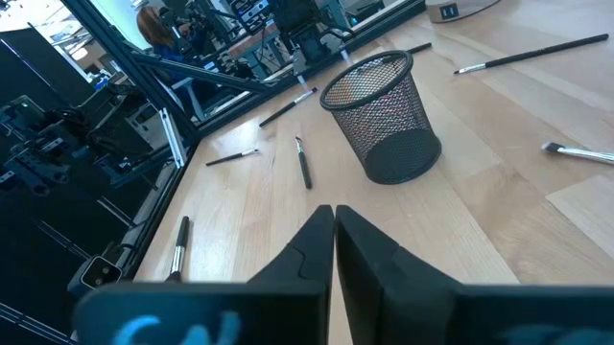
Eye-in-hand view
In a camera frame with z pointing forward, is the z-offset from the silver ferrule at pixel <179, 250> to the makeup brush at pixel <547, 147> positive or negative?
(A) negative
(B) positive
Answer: (A) negative
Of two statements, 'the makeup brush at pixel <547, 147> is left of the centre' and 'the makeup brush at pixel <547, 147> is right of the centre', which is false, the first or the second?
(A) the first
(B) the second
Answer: (A) the first
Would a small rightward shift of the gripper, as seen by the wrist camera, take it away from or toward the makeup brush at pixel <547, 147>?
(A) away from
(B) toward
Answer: (B) toward
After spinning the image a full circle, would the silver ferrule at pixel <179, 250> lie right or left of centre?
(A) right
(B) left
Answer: (B) left
